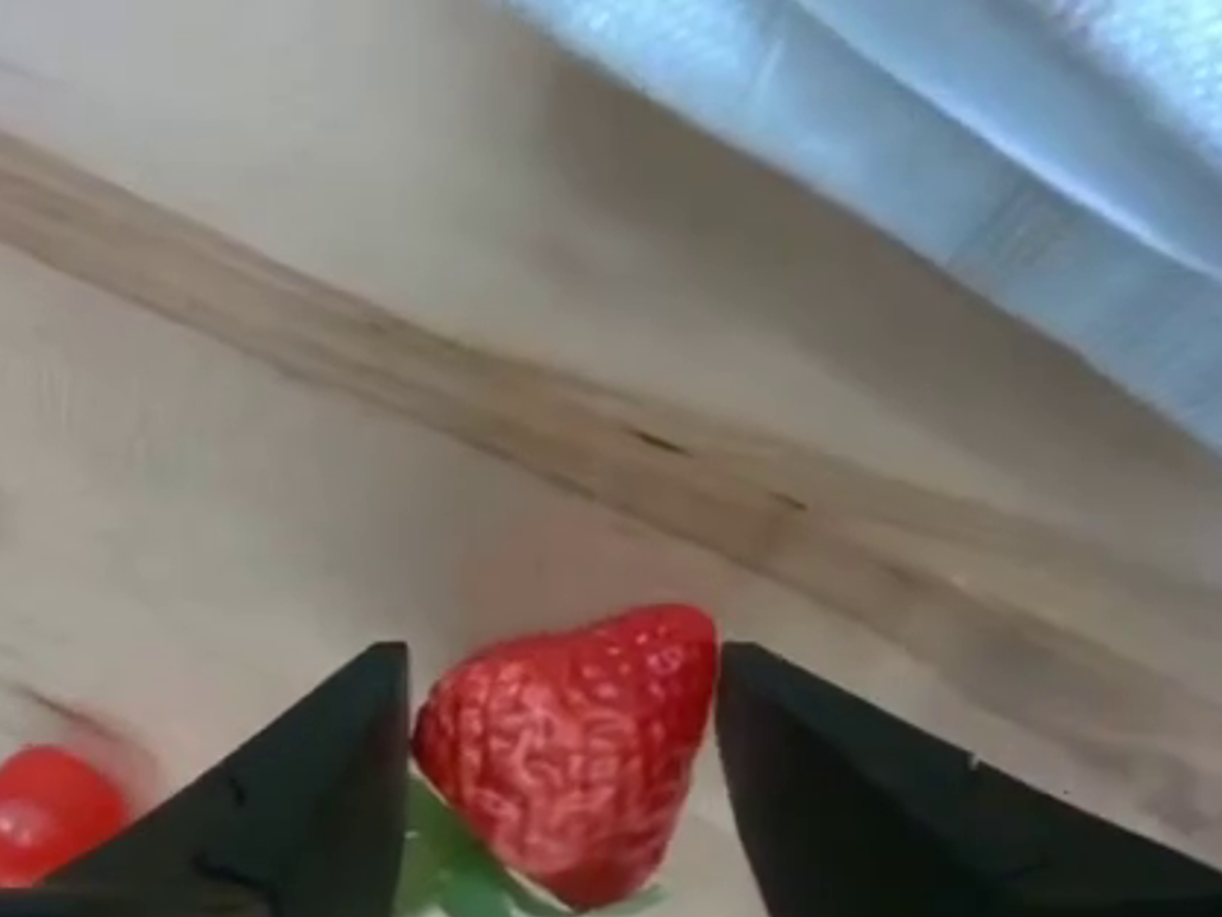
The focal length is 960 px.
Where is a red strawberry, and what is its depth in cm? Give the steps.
Location: (564, 719)
Edges: (431, 697), (689, 775)
Apparent span = sqrt((689 - 431)**2 + (775 - 697)**2) = 270 px
Actual span ~ 2.8 cm
Distance from the camera = focal length * actual span / apparent span = 960 * 2.8 / 270 = 10.0 cm
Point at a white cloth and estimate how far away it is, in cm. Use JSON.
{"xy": [1150, 159], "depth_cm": 7.1}
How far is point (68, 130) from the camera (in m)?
0.109
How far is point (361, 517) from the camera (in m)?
0.120
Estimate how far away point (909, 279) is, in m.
0.097
